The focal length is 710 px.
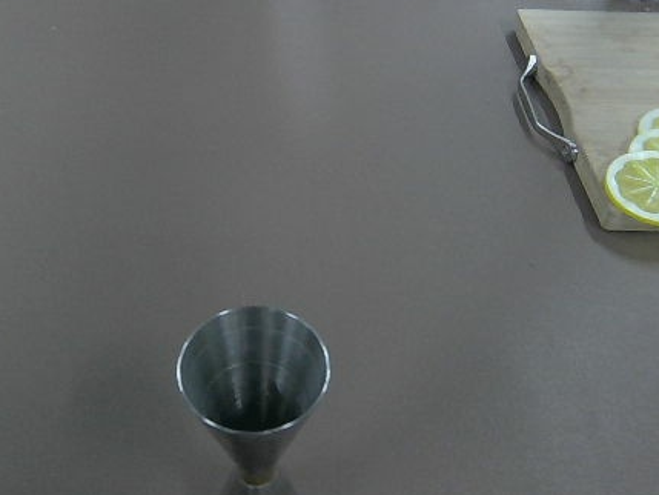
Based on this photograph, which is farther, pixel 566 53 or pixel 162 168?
pixel 566 53

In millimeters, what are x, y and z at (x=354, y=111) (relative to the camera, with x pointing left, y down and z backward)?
(-17, -98, -512)

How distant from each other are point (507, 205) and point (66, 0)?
1.355 ft

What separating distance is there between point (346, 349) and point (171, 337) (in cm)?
9.1

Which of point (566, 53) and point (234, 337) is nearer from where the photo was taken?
point (234, 337)

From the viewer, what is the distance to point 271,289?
39.4 cm

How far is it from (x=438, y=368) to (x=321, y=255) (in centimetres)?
9.4

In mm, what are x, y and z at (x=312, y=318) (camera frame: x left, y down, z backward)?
(9, 38, -382)

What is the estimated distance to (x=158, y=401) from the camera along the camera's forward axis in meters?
0.34

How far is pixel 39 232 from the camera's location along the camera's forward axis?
1.351ft

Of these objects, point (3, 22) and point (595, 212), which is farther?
point (3, 22)

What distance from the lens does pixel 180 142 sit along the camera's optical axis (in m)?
0.48

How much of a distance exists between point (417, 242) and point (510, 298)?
62 mm

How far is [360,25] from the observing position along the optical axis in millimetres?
594

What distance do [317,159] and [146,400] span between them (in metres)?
0.20

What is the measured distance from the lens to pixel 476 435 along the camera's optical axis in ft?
1.12

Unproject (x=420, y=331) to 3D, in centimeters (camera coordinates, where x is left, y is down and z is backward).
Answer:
(-4.7, 4.4, -38.1)

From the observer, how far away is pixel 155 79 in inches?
20.75

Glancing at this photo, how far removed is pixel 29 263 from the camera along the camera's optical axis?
0.40 m

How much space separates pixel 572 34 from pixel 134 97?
1.118ft

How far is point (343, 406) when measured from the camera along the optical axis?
13.68 inches

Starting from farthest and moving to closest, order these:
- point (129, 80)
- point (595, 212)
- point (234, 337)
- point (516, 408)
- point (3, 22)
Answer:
point (3, 22)
point (129, 80)
point (595, 212)
point (516, 408)
point (234, 337)

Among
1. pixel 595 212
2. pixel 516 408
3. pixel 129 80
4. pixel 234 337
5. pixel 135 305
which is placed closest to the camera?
pixel 234 337
